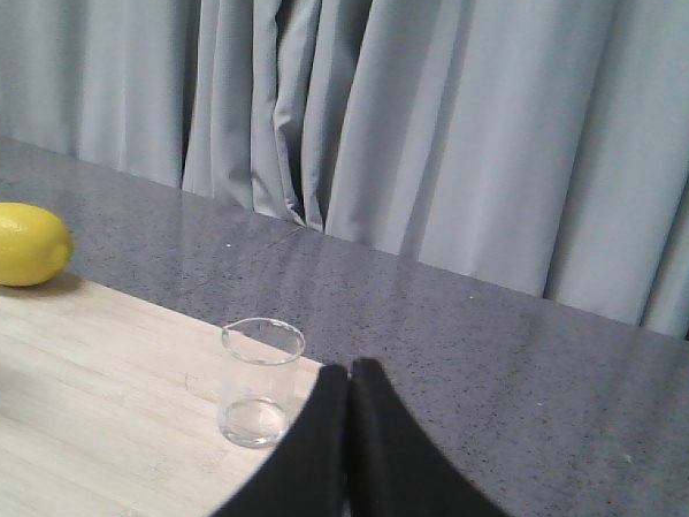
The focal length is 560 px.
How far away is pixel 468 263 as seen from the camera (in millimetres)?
713

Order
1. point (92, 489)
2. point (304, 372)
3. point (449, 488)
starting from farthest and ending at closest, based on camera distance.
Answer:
point (304, 372) → point (92, 489) → point (449, 488)

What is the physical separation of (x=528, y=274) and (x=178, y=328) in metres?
0.431

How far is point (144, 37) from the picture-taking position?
2.532 feet

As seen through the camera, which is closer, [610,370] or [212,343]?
[212,343]

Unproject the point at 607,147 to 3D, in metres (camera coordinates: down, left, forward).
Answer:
(-0.125, -0.297, 0.633)

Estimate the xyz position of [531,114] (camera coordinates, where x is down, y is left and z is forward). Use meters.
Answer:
(-0.160, -0.209, 0.623)

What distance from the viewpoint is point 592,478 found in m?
0.390

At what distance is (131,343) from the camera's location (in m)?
0.414

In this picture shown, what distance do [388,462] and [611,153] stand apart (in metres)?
0.644

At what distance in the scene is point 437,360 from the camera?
1.651 ft

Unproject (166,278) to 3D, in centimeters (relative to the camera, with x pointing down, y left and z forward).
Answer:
(1.9, 17.6, 56.0)

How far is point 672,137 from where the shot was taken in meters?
0.593

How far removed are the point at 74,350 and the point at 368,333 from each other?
248 millimetres

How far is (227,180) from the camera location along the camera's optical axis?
793mm

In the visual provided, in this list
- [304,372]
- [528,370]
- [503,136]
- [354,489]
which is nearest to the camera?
[354,489]

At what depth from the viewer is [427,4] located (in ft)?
2.142

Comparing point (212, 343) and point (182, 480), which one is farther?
point (212, 343)

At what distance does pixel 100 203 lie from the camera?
0.718 m

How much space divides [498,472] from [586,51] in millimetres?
452

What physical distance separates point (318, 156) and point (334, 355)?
326mm

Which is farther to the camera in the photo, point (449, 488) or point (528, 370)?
point (528, 370)

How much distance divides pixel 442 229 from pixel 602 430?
33.7 centimetres
